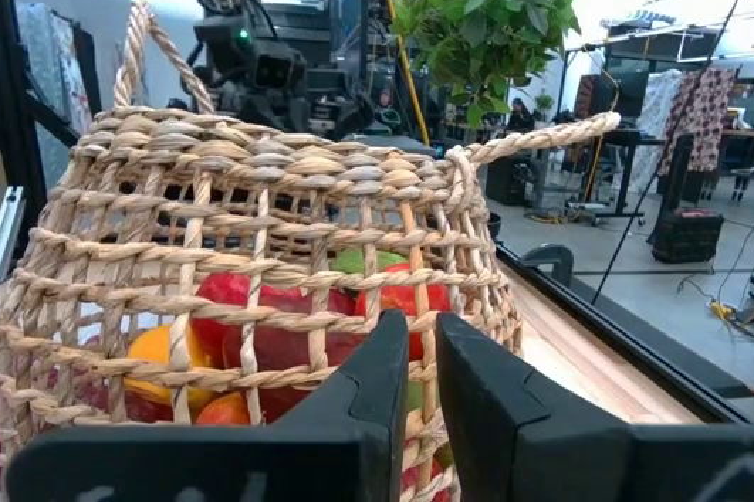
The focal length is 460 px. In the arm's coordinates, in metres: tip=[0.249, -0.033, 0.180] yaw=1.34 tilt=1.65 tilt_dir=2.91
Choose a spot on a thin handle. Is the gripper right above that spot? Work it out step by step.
Thin handle: at (141, 20)
Going straight down, the gripper lands: below the picture
Error right in the picture ≈ -0.177 m
Error up in the picture ≈ 0.235 m
Picture right, in the arm's axes = (cos(yaw), sin(yaw)) = (cos(1.34), sin(1.34)) = (0.229, 0.973)
Picture up, in the arm's axes = (-sin(yaw), cos(yaw)) = (-0.973, 0.229)
Move = error right * picture right + error up * picture up = -0.177 * (0.229, 0.973) + 0.235 * (-0.973, 0.229) = (-0.269, -0.118) m
Target = tip + move = (0.249, -0.033) + (-0.269, -0.118) = (-0.020, -0.151) m
Length of the move = sqrt((-0.269)^2 + (-0.118)^2) = 0.294 m
Lined up (within 0.02 m)? 0.294 >= 0.02, so no
